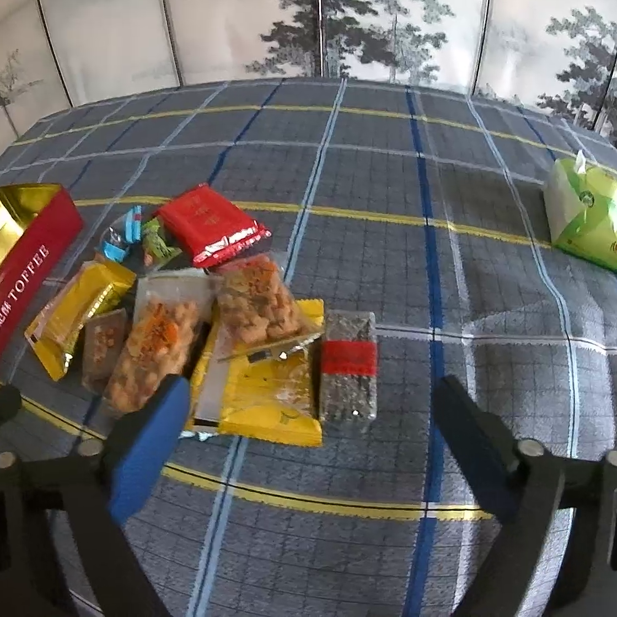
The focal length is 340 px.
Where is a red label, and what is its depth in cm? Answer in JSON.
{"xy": [342, 357], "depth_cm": 16.5}
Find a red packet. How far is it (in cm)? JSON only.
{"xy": [213, 230], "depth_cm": 24.9}
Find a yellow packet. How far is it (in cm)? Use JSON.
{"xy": [100, 284], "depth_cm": 21.4}
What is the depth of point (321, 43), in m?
0.800
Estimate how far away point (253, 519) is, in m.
0.142
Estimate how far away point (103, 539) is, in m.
0.040
